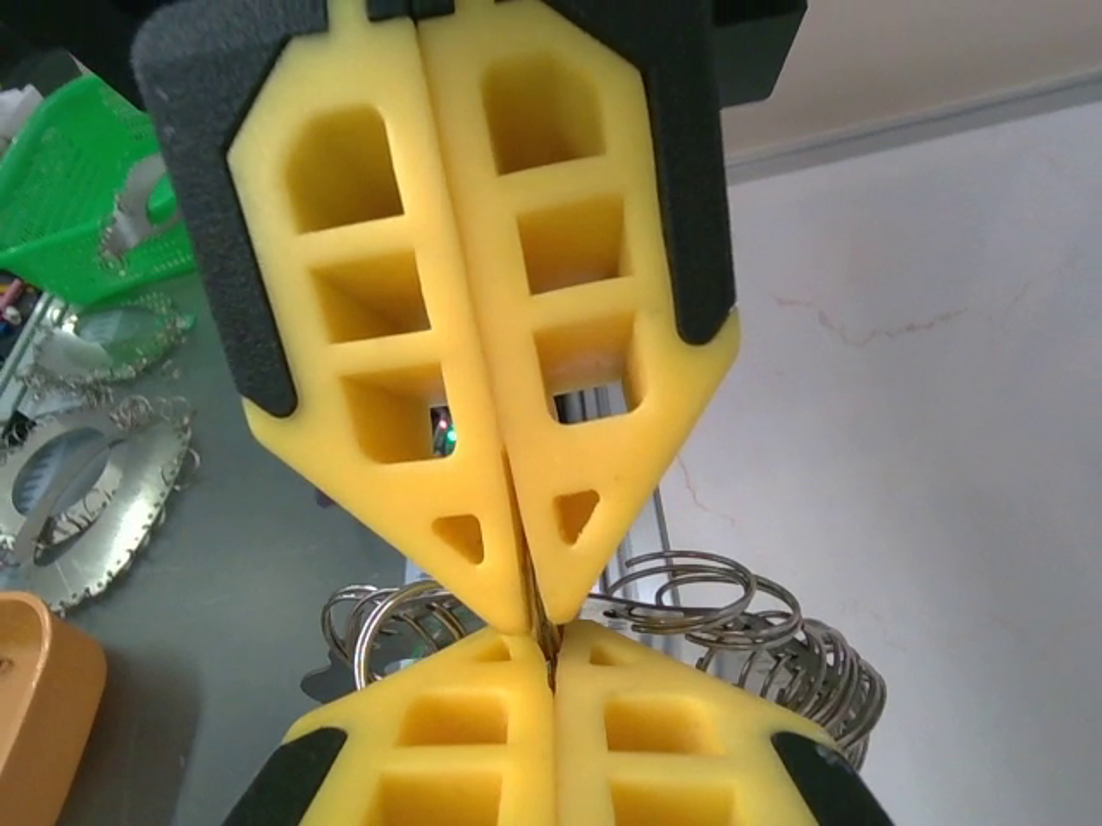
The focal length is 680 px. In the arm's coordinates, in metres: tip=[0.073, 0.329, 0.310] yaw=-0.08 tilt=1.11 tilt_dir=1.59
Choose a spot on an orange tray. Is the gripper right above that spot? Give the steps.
Orange tray: at (52, 663)
Spot straight below the gripper: (557, 654)
Gap right in the picture ≈ -0.352 m
Gap up in the picture ≈ 0.084 m
Picture right, in the arm's axes = (cos(yaw), sin(yaw)) = (cos(-0.08), sin(-0.08)) = (0.997, -0.080)
Picture up, in the arm's axes = (-sin(yaw), cos(yaw)) = (0.080, 0.997)
Move = gap right × picture right + gap up × picture up = -0.352 × (0.997, -0.080) + 0.084 × (0.080, 0.997) = (-0.344, 0.112) m
Target = tip + move = (0.073, 0.329) + (-0.344, 0.112) = (-0.271, 0.441) m
Distance to move = √((-0.344)² + 0.112²) = 0.362 m
Lined up (within 0.02 m)? 0.362 ≥ 0.02, so no
